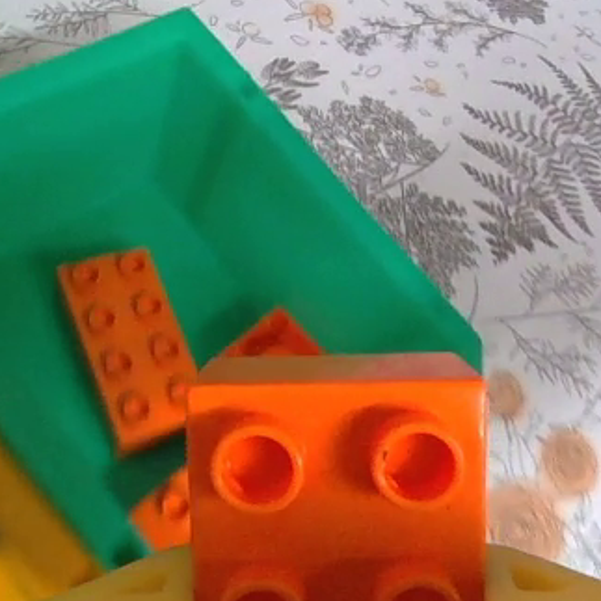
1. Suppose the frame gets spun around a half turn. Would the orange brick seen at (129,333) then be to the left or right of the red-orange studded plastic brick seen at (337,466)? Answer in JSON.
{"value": "right"}
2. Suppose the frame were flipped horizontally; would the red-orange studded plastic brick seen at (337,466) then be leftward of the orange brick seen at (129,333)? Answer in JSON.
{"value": "yes"}
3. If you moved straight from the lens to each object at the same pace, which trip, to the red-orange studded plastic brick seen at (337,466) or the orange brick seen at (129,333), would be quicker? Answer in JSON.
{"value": "the red-orange studded plastic brick"}
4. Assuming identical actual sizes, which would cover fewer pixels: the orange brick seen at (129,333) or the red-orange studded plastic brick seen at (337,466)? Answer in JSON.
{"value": "the orange brick"}
